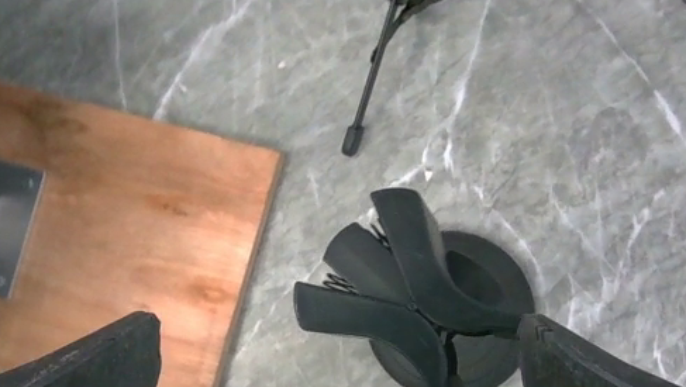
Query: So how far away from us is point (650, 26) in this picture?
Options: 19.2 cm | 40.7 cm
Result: 40.7 cm
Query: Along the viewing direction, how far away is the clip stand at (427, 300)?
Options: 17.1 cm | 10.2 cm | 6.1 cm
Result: 17.1 cm
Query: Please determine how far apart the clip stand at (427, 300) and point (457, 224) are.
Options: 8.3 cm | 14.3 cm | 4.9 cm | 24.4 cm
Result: 24.4 cm
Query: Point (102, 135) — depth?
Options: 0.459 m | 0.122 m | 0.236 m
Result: 0.459 m
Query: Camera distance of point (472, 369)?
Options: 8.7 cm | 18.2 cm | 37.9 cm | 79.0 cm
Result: 37.9 cm
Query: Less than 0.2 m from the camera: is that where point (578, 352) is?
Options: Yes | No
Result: Yes
